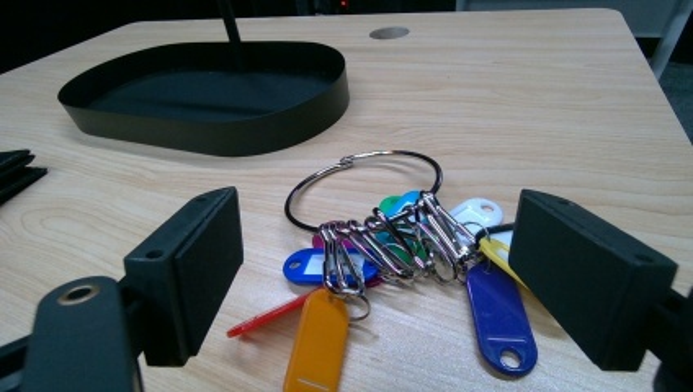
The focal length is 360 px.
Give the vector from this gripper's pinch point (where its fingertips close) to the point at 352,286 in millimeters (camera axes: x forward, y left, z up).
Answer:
(42, 6, -33)

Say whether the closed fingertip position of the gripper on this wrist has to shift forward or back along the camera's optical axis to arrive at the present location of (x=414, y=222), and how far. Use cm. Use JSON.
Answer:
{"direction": "forward", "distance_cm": 5.4}

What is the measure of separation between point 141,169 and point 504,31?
392 millimetres

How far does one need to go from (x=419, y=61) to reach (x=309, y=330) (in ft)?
1.015

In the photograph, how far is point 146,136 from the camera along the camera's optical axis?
0.289 meters

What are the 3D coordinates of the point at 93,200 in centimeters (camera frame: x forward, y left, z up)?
(24.6, 17.6, -0.3)

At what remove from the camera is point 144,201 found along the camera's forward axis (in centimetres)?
23.8

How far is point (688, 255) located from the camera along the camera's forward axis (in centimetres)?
15.7

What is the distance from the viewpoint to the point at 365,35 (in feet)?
1.464

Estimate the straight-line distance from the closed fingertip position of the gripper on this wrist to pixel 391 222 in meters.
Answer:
0.053

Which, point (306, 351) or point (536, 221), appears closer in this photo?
point (536, 221)

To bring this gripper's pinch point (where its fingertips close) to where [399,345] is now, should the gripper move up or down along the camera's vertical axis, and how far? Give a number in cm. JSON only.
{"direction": "down", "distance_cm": 5.4}

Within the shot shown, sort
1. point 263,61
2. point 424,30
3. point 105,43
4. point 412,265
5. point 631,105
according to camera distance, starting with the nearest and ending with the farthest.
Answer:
point 412,265, point 631,105, point 263,61, point 424,30, point 105,43

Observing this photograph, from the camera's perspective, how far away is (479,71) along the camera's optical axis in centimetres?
32.6

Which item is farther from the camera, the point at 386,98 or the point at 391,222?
the point at 386,98

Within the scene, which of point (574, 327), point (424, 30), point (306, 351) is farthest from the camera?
point (424, 30)

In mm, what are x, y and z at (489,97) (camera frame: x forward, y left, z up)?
(287, -116, 80)

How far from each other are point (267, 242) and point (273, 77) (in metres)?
0.233

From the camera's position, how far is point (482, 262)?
0.160m

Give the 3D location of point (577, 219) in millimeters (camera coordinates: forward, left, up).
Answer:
(78, -51, -5)

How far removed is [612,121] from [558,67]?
9.5cm

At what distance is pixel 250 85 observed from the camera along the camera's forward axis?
1.186 ft

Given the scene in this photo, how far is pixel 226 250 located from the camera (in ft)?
0.299

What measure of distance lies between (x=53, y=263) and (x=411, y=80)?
0.981 feet

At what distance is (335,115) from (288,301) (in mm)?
173

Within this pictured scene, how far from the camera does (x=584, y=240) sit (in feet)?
0.235
